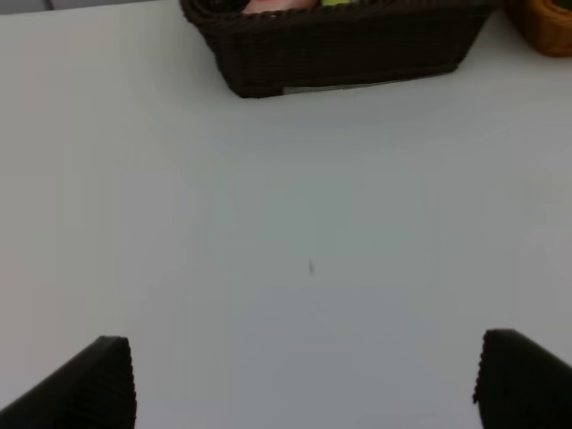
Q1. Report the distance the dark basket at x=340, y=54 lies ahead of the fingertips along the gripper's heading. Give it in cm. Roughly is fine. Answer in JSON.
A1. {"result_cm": 41}

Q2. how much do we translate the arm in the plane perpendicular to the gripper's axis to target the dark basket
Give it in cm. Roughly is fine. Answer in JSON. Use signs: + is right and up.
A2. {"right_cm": 4, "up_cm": 2}

